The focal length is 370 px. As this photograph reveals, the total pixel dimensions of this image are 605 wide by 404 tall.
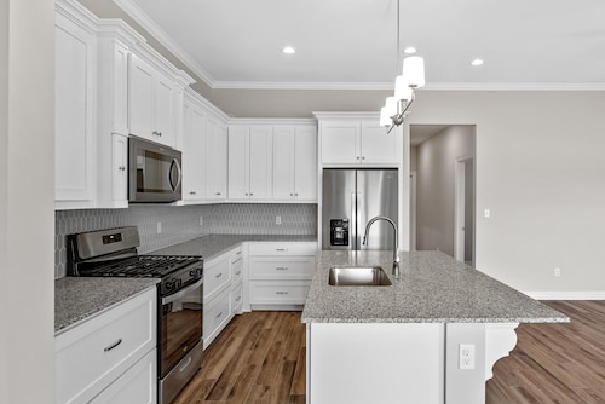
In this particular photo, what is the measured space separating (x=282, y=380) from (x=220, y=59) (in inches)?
131

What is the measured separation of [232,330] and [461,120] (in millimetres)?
3818

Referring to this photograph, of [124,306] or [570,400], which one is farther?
[570,400]

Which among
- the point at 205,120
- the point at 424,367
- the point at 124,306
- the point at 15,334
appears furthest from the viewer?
the point at 205,120

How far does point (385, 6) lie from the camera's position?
2.90 m

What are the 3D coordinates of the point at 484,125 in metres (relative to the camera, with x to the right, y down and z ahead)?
(2.43, -1.02, 4.74)

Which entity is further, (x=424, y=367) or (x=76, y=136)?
(x=76, y=136)

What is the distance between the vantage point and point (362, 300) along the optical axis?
1690 millimetres

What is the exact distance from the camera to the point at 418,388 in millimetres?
1601

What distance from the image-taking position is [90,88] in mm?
2154

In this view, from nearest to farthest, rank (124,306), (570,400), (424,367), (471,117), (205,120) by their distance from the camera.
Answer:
(424,367)
(124,306)
(570,400)
(205,120)
(471,117)

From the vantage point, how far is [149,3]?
9.97ft

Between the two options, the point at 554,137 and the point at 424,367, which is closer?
the point at 424,367

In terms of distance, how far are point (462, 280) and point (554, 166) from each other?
370cm

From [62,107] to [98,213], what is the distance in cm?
96

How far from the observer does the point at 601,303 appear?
448 centimetres

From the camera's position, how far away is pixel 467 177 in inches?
239

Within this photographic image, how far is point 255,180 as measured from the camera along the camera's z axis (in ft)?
15.4

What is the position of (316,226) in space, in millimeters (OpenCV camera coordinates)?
(203, 333, 4994)

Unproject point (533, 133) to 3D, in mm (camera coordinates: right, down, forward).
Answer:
(3072, -910, 4684)

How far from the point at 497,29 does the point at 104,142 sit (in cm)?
331

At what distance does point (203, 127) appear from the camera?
13.0 ft

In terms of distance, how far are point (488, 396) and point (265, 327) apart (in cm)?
222
